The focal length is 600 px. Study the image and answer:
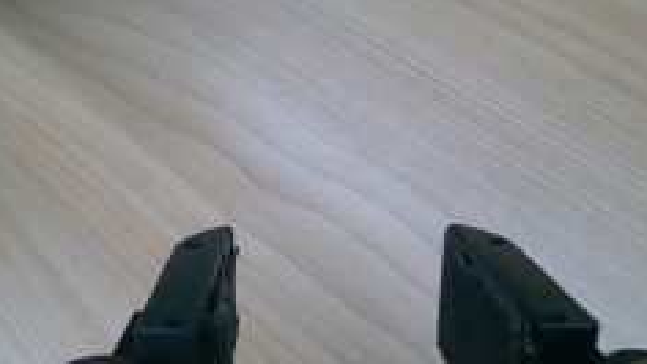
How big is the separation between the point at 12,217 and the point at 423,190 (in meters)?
0.144

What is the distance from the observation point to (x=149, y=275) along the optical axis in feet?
0.626

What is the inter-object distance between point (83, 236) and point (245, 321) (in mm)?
66

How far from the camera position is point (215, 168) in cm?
20.9

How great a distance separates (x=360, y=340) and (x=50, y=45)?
6.98 inches

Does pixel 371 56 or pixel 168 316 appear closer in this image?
pixel 168 316

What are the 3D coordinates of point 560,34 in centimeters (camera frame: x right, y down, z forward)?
(8.6, -5.3, 22.6)

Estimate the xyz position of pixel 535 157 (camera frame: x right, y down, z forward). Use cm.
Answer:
(7.0, -0.8, 20.1)

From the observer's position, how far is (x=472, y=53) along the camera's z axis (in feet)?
0.738

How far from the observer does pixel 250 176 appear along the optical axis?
0.678 ft

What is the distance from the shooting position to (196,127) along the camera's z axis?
0.219 m

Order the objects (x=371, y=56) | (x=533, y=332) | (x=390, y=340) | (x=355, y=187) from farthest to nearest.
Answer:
(x=371, y=56) > (x=355, y=187) > (x=390, y=340) > (x=533, y=332)

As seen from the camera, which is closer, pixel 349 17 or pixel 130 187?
pixel 130 187

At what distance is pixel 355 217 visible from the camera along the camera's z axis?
195 mm

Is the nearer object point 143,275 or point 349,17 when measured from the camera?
point 143,275

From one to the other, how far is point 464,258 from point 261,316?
102 mm

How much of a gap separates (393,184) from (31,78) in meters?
0.152

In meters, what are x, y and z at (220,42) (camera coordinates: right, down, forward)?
(-0.041, -0.055, 0.239)

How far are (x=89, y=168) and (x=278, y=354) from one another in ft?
0.327

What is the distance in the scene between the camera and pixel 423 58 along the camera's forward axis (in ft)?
0.741

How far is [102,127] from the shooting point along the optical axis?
0.730 ft

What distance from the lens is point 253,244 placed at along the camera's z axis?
0.193 metres

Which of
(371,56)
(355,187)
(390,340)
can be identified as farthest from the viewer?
(371,56)
